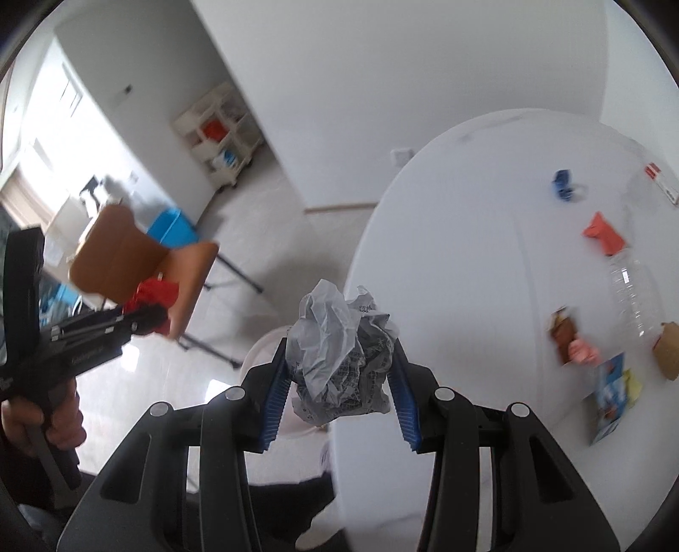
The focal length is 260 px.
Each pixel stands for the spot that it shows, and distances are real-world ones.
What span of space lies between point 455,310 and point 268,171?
216.3 centimetres

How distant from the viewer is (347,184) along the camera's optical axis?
4.513ft

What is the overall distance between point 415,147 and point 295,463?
149.7 centimetres

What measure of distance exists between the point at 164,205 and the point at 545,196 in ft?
7.68

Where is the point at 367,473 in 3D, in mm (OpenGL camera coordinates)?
(30, -207, -221)

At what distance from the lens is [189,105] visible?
5.400 feet

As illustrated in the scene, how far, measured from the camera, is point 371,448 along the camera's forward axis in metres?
0.24

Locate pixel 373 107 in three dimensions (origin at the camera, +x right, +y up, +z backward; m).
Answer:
(0.145, 0.731, -0.940)

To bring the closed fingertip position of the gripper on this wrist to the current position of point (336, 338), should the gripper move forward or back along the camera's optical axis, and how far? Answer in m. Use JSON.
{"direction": "back", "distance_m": 0.024}

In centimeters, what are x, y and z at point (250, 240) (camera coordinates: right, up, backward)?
(-58.6, 25.1, -165.5)

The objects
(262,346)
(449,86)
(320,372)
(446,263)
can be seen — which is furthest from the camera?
(449,86)

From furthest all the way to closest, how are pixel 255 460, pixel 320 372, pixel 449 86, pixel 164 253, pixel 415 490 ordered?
pixel 164 253 > pixel 255 460 > pixel 449 86 > pixel 415 490 > pixel 320 372

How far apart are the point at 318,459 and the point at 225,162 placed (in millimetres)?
2242

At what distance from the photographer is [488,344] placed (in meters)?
0.26

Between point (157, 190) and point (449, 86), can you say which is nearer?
point (449, 86)

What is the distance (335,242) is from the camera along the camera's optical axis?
142.2cm

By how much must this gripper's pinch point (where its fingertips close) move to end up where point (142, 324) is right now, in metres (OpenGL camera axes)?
(-0.157, 0.001, -0.033)

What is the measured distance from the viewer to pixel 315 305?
0.368ft

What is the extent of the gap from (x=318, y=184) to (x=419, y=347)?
130.0cm

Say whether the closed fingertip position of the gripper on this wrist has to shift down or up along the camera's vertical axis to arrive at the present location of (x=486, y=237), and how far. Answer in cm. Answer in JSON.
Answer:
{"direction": "up", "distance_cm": 9.4}

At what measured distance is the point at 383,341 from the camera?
0.353 ft

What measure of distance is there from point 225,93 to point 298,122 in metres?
1.50

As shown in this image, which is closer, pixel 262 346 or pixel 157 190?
pixel 262 346

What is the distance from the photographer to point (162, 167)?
5.094 ft

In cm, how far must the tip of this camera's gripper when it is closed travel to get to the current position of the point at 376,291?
21.0

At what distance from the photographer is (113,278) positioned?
0.89 metres

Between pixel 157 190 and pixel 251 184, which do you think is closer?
pixel 157 190
